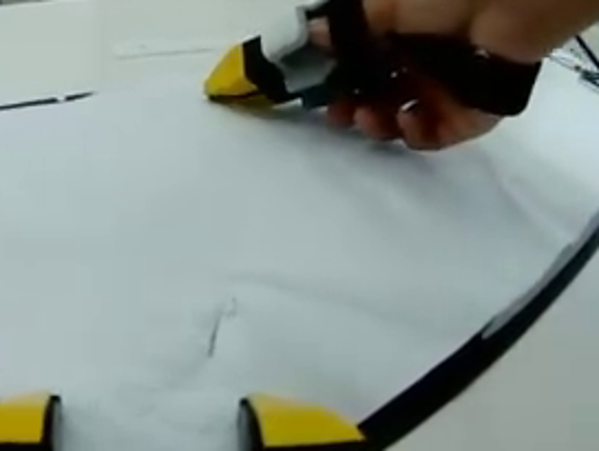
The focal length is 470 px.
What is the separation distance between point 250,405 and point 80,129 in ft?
0.71

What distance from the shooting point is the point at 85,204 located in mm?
193

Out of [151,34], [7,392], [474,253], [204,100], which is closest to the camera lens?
[7,392]

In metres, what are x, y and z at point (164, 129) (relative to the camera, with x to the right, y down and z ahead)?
(-0.081, -0.059, 0.269)

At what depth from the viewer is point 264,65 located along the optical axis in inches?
10.73

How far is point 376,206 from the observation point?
22.5 cm

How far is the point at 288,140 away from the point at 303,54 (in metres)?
0.05

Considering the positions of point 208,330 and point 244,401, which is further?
point 208,330

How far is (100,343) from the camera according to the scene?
0.13m

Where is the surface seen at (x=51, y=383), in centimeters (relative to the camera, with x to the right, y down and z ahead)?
(-6.9, 4.8, 11.6)

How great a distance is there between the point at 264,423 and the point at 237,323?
0.171 ft

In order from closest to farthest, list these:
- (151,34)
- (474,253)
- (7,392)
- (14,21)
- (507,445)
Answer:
1. (7,392)
2. (507,445)
3. (474,253)
4. (151,34)
5. (14,21)

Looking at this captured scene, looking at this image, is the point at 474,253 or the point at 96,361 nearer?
the point at 96,361

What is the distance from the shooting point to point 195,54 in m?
0.47

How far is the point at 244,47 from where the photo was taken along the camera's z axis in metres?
0.27

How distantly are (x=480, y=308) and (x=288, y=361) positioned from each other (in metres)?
0.08

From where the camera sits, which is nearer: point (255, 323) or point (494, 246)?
point (255, 323)

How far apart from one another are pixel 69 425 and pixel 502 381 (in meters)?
0.15

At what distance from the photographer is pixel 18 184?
19.7cm

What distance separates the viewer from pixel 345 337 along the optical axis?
0.15 meters

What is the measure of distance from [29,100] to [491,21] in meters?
0.32

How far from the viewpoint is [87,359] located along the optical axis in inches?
4.97

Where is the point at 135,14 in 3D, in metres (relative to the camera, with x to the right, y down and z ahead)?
(-0.257, -0.355, 0.683)
